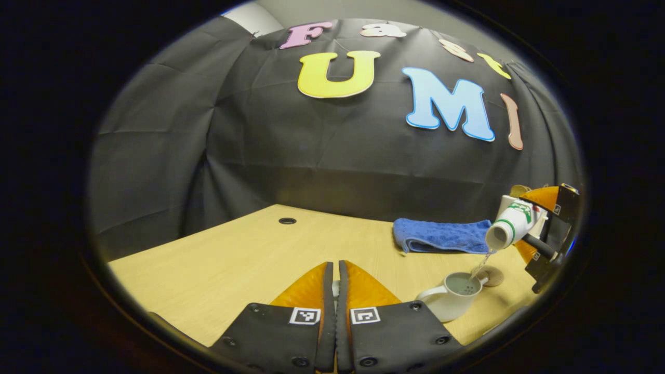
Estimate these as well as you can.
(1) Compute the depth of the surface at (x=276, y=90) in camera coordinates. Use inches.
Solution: Its depth is about 22.3 inches.
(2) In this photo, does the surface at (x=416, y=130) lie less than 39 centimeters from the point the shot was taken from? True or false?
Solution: false
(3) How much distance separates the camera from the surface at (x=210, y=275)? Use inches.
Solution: Roughly 7.2 inches from the viewpoint.
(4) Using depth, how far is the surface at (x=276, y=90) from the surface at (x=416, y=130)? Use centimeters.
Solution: It comes to 60.1 centimeters.
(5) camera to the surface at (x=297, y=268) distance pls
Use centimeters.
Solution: Maybe 26.8 centimeters.
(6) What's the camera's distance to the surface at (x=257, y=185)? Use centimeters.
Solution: I'd say 68.6 centimeters.
